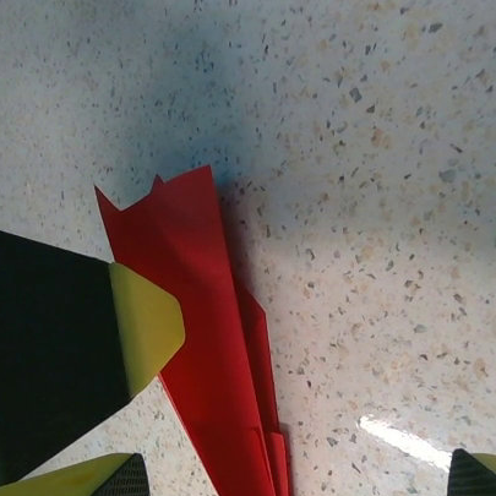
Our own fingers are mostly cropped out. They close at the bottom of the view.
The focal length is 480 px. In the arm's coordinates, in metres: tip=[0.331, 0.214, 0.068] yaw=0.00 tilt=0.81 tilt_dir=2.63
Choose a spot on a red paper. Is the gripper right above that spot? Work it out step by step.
Red paper: at (165, 238)
Spot straight below the gripper: (440, 403)
Offset right in the image ≈ -0.120 m
Offset up in the image ≈ 0.050 m
Image right, in the arm's axes = (cos(yaw), sin(yaw)) = (cos(0.00), sin(0.00)) = (1.000, 0.000)
Image up, in the arm's axes = (-sin(yaw), cos(yaw)) = (0.000, 1.000)
Move = offset right × image right + offset up × image up = -0.120 × (1.000, 0.000) + 0.050 × (0.000, 1.000) = (-0.120, 0.050) m
New position = tip + move = (0.331, 0.214) + (-0.120, 0.050) = (0.211, 0.264) m
Distance to move = √((-0.120)² + 0.050²) = 0.130 m
Lined up (within 0.02 m)? 0.130 ≥ 0.02, so no
